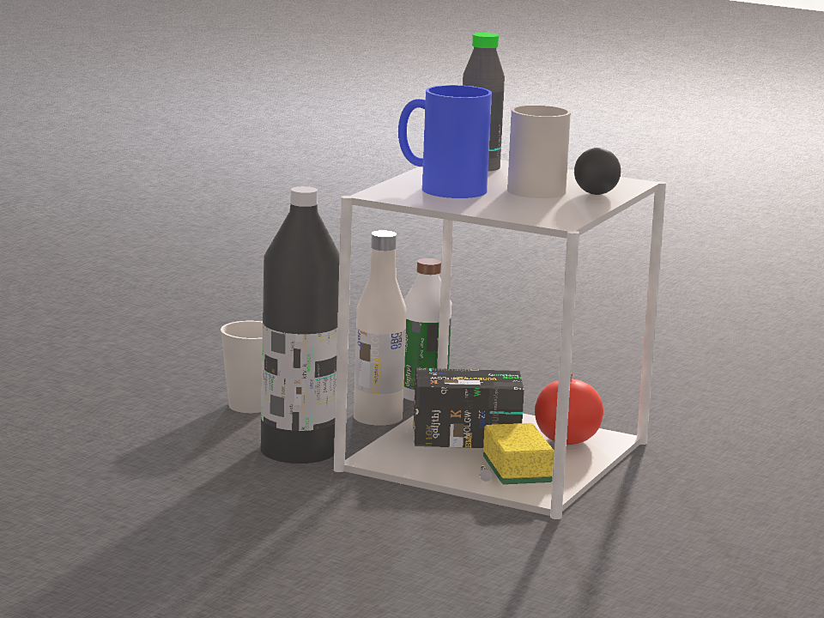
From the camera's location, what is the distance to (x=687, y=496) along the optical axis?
232.2 centimetres

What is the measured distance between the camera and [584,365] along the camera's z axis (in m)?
2.758

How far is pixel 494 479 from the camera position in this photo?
2329 mm

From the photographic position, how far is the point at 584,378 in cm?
270.3

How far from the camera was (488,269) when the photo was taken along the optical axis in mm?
3194

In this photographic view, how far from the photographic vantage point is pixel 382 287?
2.468 m

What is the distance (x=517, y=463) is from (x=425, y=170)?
1.116 ft

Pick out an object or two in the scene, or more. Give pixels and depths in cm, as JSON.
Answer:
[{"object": "sponge", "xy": [518, 453], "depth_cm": 230.7}, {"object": "ball", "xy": [597, 171], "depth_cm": 229.0}]

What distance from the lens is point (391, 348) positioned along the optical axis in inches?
97.72

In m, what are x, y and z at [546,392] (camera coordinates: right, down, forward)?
(0.157, 0.098, 2.428)

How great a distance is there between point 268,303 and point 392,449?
0.752 ft

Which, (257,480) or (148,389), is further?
(148,389)

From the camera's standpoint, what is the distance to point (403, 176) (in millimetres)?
2372

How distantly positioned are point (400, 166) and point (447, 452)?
1509mm

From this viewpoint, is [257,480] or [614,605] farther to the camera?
[257,480]

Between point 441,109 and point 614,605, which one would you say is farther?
point 441,109

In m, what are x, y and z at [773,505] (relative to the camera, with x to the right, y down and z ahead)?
(0.401, 0.218, 2.304)

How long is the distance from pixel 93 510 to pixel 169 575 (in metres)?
0.189
